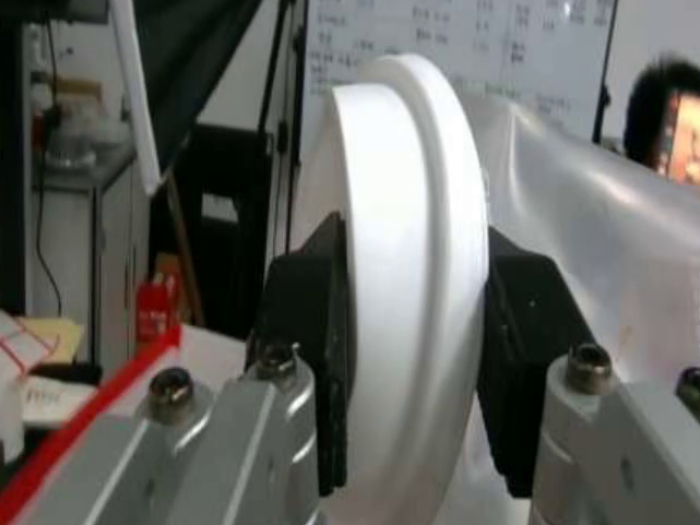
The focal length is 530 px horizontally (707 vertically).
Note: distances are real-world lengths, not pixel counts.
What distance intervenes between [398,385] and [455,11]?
7.697 feet

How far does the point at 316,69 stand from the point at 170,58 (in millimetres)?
1277

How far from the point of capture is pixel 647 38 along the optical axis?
2.47m

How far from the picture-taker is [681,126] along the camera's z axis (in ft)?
3.44

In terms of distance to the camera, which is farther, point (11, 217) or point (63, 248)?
point (63, 248)

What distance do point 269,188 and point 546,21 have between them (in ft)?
4.56

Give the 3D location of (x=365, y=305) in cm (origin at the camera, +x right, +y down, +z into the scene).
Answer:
(0.3, 0.6, 10.5)

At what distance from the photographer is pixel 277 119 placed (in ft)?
7.87

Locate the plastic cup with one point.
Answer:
[641,262]

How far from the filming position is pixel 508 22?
2.30 metres

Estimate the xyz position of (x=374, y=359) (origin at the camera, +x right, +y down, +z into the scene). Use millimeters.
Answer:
(5, 14, 106)

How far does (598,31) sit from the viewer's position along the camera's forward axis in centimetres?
237.4

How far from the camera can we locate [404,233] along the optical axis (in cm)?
10.7

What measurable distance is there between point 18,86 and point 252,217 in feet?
4.88

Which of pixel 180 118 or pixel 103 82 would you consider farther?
pixel 103 82

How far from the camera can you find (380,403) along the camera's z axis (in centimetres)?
10.7

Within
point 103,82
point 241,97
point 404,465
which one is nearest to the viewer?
point 404,465

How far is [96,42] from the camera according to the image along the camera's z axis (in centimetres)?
192.0
